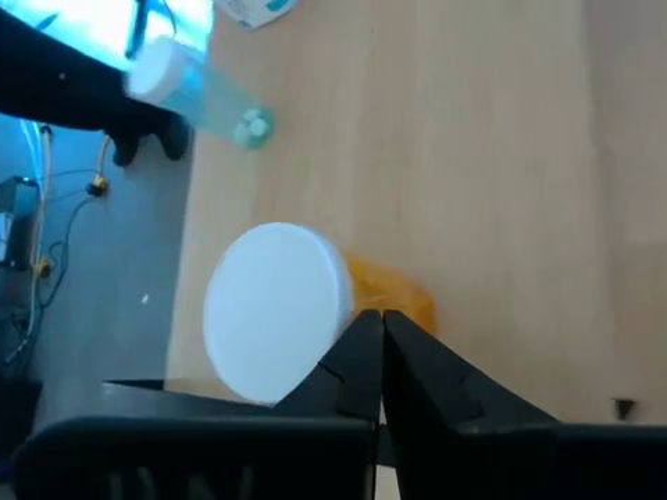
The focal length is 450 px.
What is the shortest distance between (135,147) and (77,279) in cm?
75.4

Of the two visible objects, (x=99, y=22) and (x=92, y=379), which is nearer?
(x=92, y=379)

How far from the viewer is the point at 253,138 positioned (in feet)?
0.74

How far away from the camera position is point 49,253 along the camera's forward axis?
100.80 inches

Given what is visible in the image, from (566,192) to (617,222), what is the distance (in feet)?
0.48

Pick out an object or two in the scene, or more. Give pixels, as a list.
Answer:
- orange bottle (381, 290)

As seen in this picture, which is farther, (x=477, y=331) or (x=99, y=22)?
(x=99, y=22)

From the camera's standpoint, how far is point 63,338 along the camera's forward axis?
2.30 meters

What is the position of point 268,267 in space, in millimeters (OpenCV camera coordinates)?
(-17, 5, 119)

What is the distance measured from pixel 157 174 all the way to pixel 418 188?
83.36 inches

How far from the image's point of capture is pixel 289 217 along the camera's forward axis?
0.20 m

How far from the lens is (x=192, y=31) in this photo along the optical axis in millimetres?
2241

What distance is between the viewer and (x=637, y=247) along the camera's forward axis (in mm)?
248

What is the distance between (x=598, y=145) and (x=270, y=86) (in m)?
0.20

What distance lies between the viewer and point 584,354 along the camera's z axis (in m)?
0.13

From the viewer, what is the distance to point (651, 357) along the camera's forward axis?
23.5cm

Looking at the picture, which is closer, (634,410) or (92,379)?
(634,410)

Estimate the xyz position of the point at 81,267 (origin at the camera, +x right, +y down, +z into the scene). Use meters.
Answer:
(-1.304, 0.090, 2.328)
